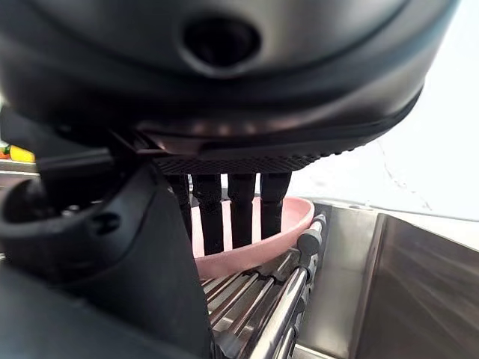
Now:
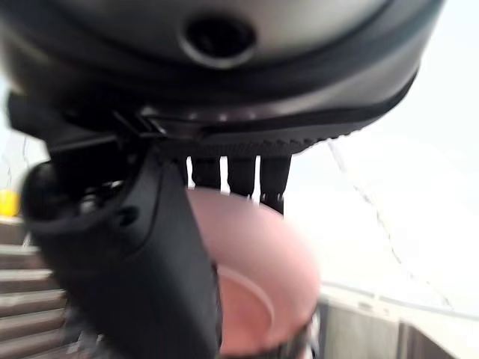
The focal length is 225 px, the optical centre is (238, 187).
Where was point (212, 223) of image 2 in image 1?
hidden
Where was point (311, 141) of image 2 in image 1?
on the gripper
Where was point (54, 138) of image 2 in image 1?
on the gripper
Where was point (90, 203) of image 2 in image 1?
on the gripper
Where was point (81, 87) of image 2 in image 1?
on the gripper
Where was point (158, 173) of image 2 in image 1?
on the gripper
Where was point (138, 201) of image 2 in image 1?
on the gripper
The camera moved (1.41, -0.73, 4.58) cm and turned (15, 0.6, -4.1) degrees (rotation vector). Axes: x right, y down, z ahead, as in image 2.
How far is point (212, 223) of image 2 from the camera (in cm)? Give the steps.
In image 1: hidden, so can't triangulate
Estimated depth ≈ 10.5 cm
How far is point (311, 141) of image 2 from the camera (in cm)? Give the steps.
In image 1: it moves with the camera, so can't triangulate
Estimated depth ≈ 7.0 cm
